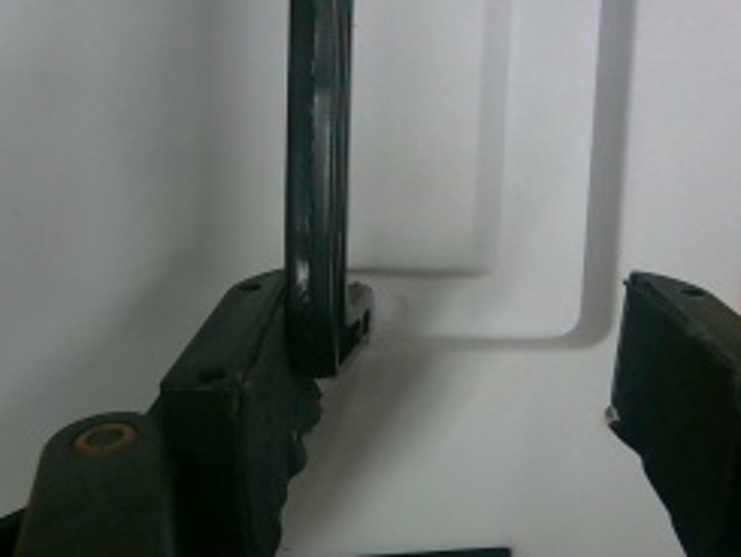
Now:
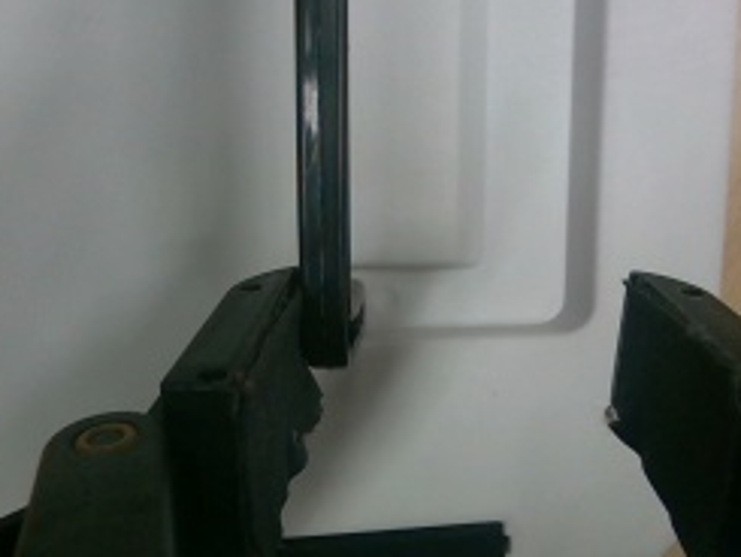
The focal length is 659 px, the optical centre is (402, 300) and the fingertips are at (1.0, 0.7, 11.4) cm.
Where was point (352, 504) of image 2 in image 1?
[356, 525]
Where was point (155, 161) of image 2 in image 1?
[142, 158]
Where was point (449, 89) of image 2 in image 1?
[468, 87]
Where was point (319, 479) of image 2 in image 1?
[322, 498]
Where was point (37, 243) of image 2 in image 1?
[15, 240]
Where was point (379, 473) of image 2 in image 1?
[388, 493]
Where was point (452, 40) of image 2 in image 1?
[473, 37]
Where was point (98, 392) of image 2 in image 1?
[79, 404]
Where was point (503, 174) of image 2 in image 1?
[522, 177]
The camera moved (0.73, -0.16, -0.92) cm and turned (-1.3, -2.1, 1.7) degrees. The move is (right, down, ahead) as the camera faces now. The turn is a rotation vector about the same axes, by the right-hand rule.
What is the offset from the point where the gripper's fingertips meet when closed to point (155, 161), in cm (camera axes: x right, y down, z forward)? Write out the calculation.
Match in image 1: (142, 158)
Lens distortion: small
With the camera's turn undone = (142, 158) rotated by (1.3, 2.1, -1.7) degrees = (164, 152)
Disparity in x = 164 - 155 = 9 px, too small to triangulate
Estimated depth ≈ 13.8 cm
Right of the camera = (x - centre x) · depth / focal length = (155 - 402) · 13.8 / 659 = -5.2 cm
Down from the camera = (y - centre y) · depth / focal length = (161 - 300) · 13.8 / 659 = -2.9 cm
From the fingertips = (right, down, depth) - fingertips = (-5.2, -2.9, 13.8) - (1.0, 0.7, 11.4) = (-6.2, -3.6, 2.4) cm
If I closed now, would that point be between the fingertips? no
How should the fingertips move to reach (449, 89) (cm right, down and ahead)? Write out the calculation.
Match in image 1: (468, 87)
Lens distortion: small
With the camera's turn undone = (468, 87) rotated by (1.3, 2.1, -1.7) degrees = (486, 67)
Disparity in x = 486 - 449 = 37 px
Pixels from centre = 486 - 402 = 84 px
Depth = (focal length · move right - pixels from centre · move ahead) / disparity = (659 · 0.73 - 84 · (-0.92)) / 37 = (481.07 - (-77.28)) / 37 = 558.35 / 37 = 15.1 cm
Right of the camera = (x - centre x) · depth / focal length = (449 - 402) · 15.1 / 659 = 1.1 cm
Down from the camera = (y - centre y) · depth / focal length = (89 - 300) · 15.1 / 659 = -4.8 cm
From the fingertips = (right, down, depth) - fingertips = (1.1, -4.8, 15.1) - (1.0, 0.7, 11.4) = (0.1, -5.5, 3.7) cm
If I closed now, would that point be between the fingertips? no
